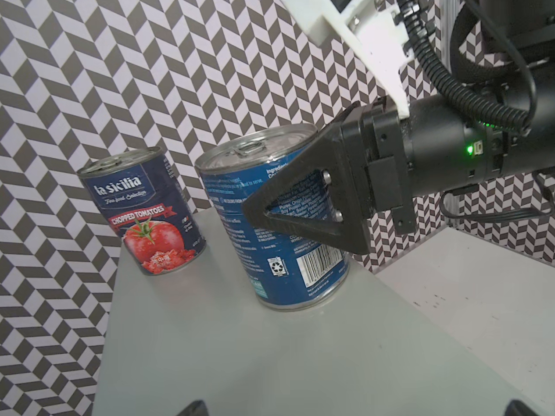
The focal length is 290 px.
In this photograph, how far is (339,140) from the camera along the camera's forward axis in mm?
154

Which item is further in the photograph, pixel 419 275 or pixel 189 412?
pixel 419 275

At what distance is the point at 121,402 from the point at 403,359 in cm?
18.7

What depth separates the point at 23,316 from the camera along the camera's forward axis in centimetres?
54.8

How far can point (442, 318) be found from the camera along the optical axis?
1.856ft

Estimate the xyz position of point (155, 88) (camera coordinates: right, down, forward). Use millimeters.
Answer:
(-175, -167, 541)

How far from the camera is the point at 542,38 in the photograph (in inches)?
5.09

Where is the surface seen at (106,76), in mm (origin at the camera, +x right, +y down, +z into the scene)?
(-229, -167, 518)

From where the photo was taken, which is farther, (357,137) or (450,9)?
(450,9)

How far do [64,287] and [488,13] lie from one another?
643 mm

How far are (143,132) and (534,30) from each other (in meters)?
0.530

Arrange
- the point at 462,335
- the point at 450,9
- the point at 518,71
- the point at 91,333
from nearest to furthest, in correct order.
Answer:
the point at 518,71 < the point at 462,335 < the point at 91,333 < the point at 450,9

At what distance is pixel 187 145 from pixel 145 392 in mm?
424

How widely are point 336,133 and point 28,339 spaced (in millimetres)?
623

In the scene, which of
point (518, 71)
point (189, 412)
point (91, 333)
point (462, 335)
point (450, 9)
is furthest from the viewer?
point (450, 9)

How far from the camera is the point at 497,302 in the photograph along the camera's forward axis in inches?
21.45

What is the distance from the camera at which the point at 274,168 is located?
193 mm

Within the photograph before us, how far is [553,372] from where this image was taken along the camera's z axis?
15.07 inches

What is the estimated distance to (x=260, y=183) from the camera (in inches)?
7.71

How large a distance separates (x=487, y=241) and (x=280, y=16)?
72.3 cm

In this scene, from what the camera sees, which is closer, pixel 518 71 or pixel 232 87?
pixel 518 71

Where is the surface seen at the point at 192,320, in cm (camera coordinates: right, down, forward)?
(-6.8, 9.1, 26.2)

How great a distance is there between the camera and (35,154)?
512mm
